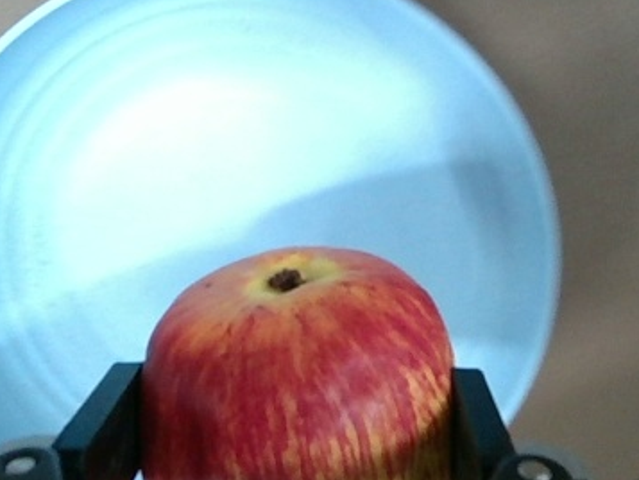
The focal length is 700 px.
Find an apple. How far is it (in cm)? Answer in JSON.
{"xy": [296, 384], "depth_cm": 12.4}
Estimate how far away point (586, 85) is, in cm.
23.0
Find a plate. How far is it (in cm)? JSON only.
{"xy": [204, 108], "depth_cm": 22.4}
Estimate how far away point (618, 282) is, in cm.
24.5
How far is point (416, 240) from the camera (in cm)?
23.3
